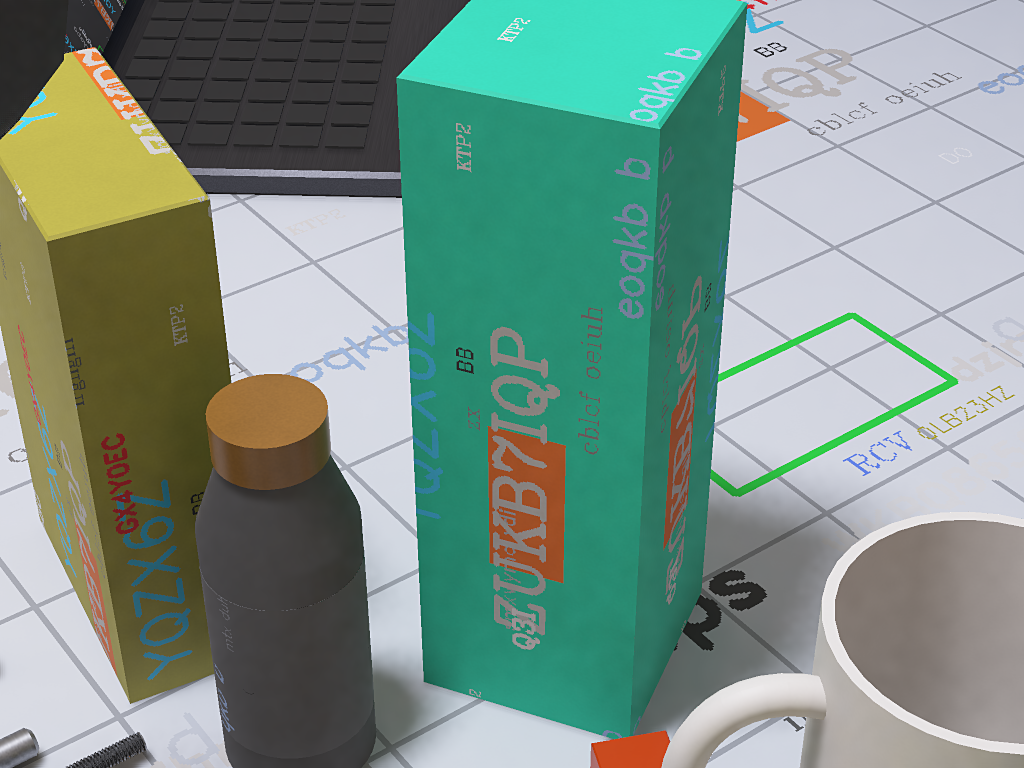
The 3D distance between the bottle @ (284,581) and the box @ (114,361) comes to 7.1 cm.
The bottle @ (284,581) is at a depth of 47.1 cm.
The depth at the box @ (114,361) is 47.7 cm.
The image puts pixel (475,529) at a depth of 50.7 cm.
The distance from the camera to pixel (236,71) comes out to 82.8 cm.
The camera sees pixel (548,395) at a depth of 47.0 cm.
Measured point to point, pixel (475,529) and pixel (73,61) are 17.0 cm apart.
